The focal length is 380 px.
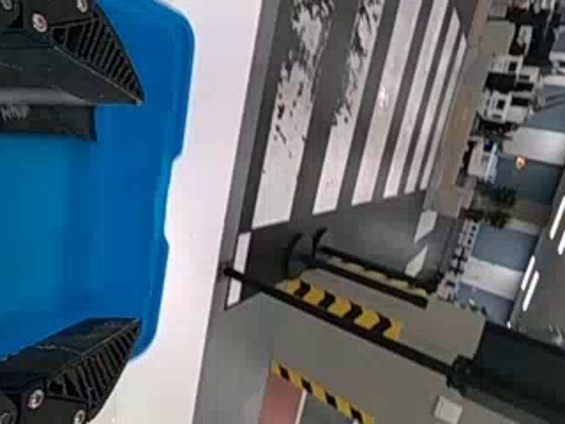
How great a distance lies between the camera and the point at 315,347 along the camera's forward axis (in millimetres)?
2588

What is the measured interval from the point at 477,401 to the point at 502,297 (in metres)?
12.196

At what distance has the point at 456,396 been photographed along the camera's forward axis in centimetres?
214.4

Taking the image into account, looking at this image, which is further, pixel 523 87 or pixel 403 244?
pixel 523 87

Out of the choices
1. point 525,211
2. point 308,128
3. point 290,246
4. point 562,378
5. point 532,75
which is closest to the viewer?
point 562,378

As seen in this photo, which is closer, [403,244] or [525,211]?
[403,244]

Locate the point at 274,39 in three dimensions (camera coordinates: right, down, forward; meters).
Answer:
(-0.038, -0.803, 1.772)

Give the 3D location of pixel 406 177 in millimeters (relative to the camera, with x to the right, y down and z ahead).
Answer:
(1557, -432, 4791)

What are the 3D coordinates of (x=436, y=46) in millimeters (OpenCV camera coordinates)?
(1706, -1829, 4201)

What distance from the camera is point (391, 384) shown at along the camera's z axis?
233.3 centimetres

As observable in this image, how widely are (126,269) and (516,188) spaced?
13125 millimetres

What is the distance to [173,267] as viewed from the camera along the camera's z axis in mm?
496

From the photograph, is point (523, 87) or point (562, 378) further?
point (523, 87)

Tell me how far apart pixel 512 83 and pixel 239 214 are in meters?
8.108

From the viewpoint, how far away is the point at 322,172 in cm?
262.8

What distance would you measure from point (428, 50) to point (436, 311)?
2758 millimetres

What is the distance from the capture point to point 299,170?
2.342m

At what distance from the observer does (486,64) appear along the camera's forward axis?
660.1 cm

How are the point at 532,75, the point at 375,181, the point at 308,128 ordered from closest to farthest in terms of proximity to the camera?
the point at 308,128 → the point at 375,181 → the point at 532,75

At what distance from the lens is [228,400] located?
2.428 metres

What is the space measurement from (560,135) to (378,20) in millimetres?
10572

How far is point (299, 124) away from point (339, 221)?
4.070 ft

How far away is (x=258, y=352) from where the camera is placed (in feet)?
8.552
